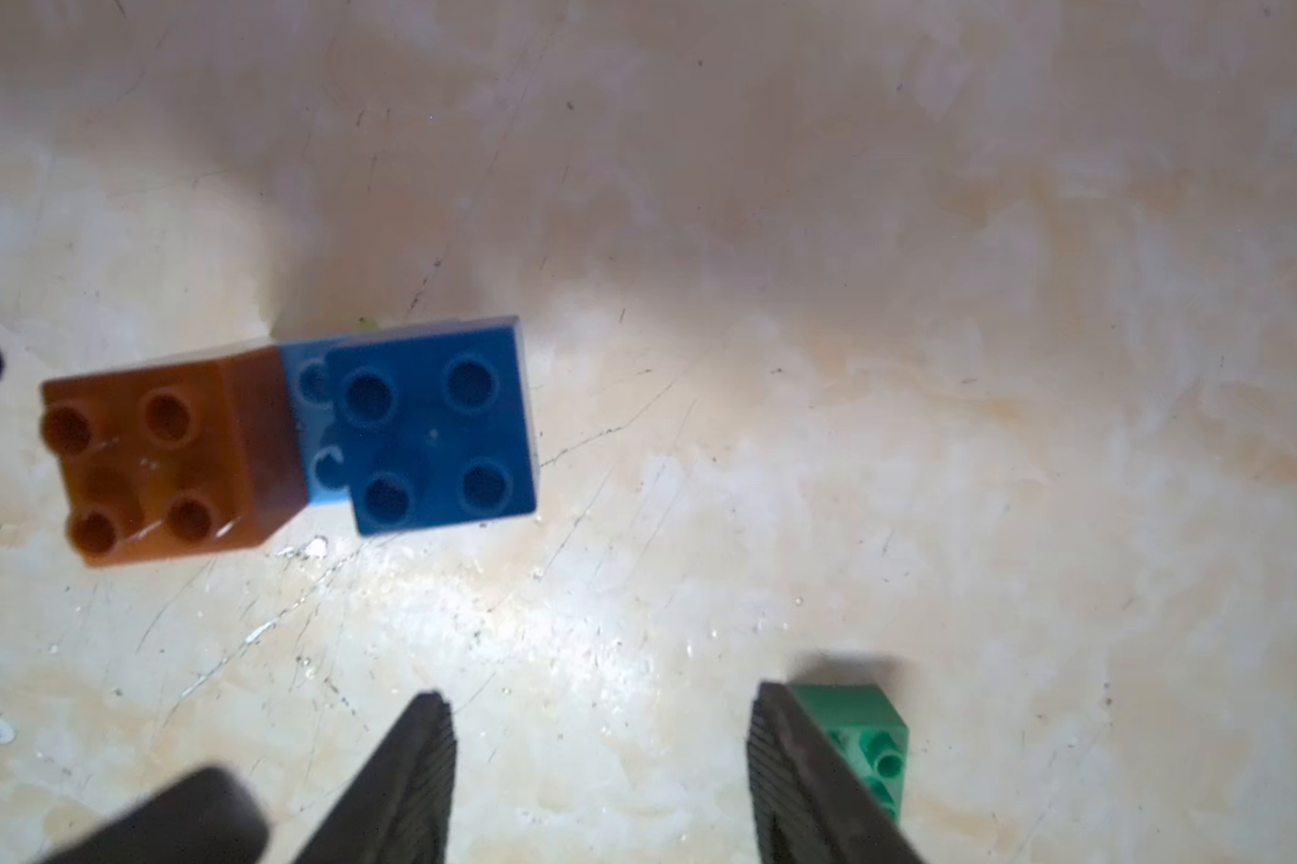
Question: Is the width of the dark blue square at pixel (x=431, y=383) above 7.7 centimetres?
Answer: nope

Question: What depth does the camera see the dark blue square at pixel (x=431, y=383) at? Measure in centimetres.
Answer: 10.0 centimetres

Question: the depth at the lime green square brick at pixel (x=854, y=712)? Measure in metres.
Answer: 0.189 metres

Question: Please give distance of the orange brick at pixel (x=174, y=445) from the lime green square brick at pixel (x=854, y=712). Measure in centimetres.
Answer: 19.2 centimetres

